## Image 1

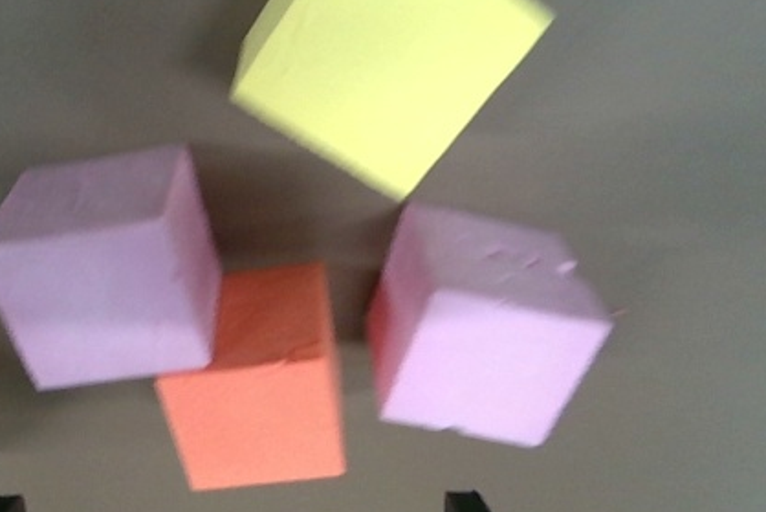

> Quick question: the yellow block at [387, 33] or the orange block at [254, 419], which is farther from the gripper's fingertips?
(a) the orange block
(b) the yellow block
b
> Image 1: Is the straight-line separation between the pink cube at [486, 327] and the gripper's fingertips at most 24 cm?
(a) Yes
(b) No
a
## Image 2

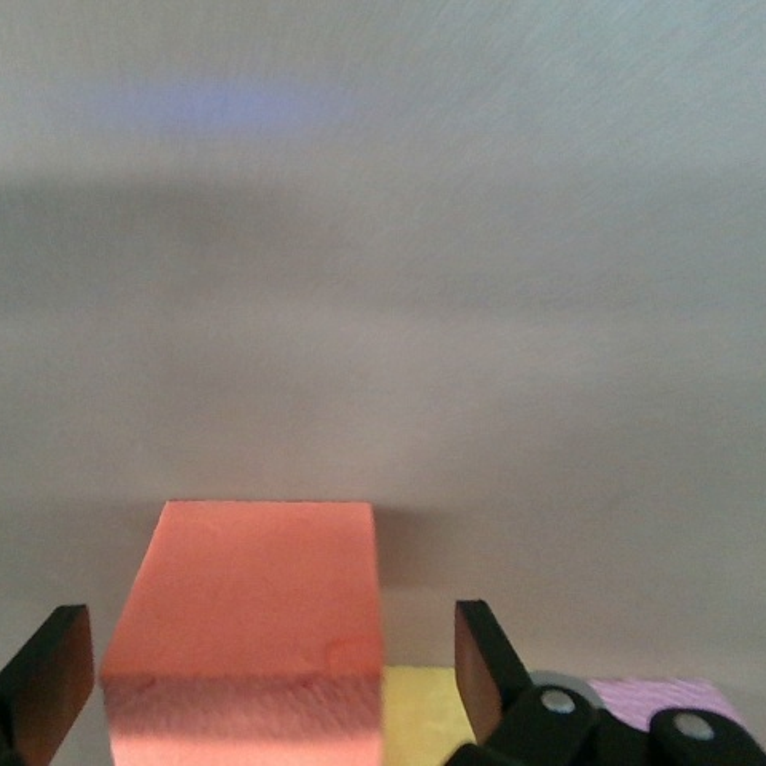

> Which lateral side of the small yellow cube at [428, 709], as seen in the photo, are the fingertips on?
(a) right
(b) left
b
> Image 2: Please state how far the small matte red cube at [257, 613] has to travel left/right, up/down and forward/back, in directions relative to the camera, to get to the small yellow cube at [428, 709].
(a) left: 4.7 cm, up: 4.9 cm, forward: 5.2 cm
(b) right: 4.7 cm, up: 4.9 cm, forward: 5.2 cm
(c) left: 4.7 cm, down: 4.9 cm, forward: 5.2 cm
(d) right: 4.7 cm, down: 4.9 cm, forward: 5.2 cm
d
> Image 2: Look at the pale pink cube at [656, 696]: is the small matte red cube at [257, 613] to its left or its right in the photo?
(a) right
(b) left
b
